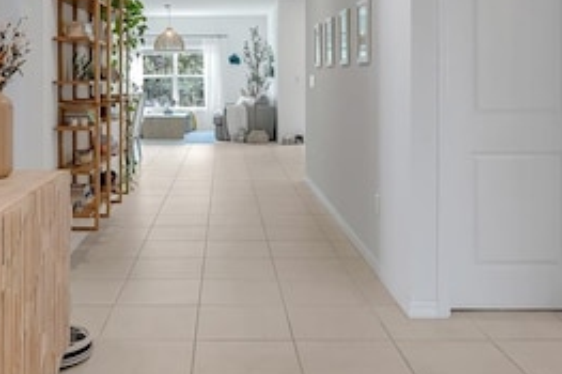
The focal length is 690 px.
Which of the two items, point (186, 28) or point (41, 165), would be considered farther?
point (186, 28)

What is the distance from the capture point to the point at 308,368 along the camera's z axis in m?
3.23

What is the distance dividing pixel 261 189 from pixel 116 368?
16.5ft

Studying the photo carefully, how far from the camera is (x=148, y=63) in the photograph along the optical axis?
53.2 feet

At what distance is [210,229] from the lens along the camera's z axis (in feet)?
19.4

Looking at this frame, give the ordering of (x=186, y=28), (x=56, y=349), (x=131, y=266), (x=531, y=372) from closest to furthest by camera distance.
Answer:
1. (x=56, y=349)
2. (x=531, y=372)
3. (x=131, y=266)
4. (x=186, y=28)

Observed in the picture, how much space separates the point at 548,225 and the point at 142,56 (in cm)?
1333

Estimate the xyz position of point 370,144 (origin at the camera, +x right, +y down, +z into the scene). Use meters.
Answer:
(0.62, -0.32, 4.92)

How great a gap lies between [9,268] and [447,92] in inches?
102

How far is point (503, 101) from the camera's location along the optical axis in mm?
3911

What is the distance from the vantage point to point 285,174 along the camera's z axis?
9330mm

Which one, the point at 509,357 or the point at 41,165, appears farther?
the point at 41,165

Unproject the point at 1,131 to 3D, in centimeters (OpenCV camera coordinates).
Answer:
(-104, -21, 248)

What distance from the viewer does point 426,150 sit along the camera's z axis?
385 cm

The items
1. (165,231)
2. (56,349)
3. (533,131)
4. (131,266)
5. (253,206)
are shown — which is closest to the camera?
(56,349)

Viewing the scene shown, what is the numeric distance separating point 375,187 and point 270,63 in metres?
10.6

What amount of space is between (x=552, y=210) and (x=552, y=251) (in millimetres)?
229

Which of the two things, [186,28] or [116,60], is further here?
[186,28]

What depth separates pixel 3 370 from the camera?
81.1 inches

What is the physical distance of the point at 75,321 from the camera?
3.69 metres

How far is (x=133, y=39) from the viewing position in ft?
22.8

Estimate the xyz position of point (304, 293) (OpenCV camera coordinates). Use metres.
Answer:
(0.13, 0.62, 4.29)

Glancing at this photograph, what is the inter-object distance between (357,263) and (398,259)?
3.10ft
